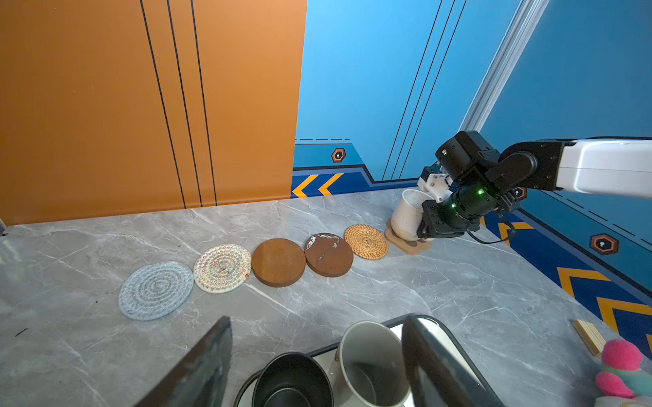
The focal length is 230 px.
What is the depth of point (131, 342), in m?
0.327
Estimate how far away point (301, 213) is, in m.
0.606
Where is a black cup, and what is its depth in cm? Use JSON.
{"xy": [293, 383], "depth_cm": 29.5}
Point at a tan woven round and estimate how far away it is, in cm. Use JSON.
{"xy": [367, 242], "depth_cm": 55.0}
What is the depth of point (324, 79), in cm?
53.3
